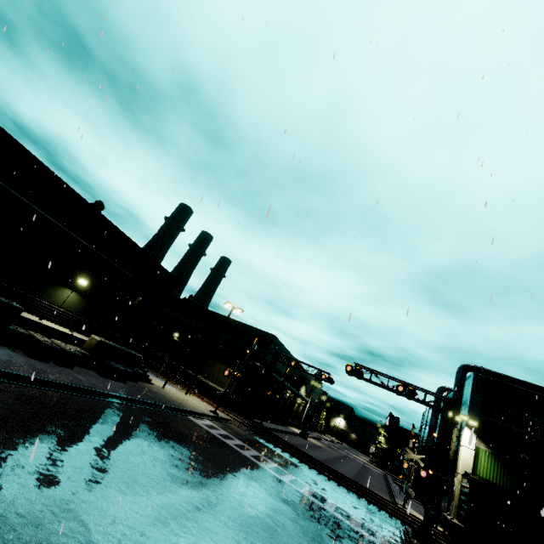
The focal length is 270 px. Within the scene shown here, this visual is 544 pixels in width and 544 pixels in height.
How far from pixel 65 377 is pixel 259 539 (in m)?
11.0

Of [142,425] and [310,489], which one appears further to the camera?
[310,489]

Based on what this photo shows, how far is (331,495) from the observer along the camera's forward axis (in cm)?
1811

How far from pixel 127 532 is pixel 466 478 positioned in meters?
28.7

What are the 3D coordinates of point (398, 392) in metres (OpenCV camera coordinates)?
(10.07, 9.60, 21.70)

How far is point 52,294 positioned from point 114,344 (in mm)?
4786

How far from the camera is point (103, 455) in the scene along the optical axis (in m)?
8.41

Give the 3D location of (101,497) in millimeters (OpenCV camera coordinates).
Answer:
(-4056, 5370, 6473)

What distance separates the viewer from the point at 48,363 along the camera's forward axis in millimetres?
13914

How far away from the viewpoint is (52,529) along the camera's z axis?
496 cm

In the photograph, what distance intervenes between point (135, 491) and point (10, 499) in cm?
306

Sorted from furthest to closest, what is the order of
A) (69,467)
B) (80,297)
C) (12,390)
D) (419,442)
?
1. (419,442)
2. (80,297)
3. (12,390)
4. (69,467)

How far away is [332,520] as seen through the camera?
1320 centimetres

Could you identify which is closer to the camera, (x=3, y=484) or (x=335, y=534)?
(x=3, y=484)

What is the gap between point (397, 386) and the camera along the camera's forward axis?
21.6m

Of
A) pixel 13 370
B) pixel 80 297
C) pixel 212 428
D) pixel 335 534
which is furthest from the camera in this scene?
pixel 212 428

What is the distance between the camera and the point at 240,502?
1002 cm

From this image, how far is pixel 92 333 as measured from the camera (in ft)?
63.1

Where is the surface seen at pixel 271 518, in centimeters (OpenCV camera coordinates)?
(-2, 910, 1005)

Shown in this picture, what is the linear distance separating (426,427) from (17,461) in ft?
214

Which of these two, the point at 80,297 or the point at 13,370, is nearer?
the point at 13,370

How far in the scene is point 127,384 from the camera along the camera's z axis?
18281mm

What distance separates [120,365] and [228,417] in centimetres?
1237
